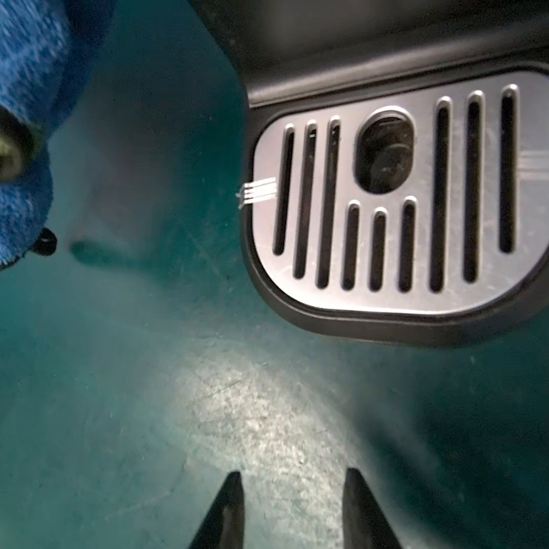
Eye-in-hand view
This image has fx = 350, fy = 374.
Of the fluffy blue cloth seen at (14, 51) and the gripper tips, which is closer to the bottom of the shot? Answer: the gripper tips
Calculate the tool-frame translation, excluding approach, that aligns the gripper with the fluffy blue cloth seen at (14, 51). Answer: left 79 millimeters; up 104 millimeters
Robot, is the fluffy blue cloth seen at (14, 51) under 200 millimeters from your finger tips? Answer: yes
